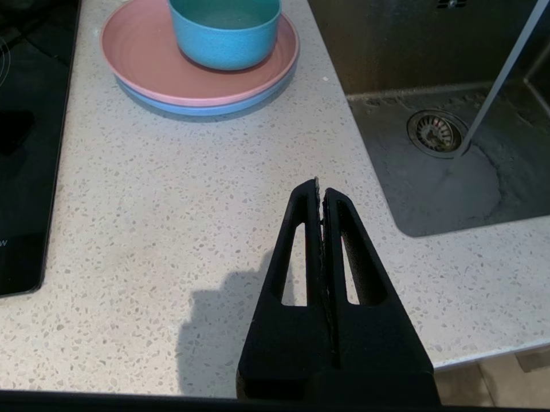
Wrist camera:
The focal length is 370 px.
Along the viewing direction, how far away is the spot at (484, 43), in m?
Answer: 0.646 meters.
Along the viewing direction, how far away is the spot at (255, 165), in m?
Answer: 0.314 meters.
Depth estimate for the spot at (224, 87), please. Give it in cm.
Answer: 36.0 centimeters.
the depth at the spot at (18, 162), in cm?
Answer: 30.3 centimeters.
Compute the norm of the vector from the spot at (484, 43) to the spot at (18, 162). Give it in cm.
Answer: 71.1 centimeters.
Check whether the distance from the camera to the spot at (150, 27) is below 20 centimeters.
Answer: Nope.
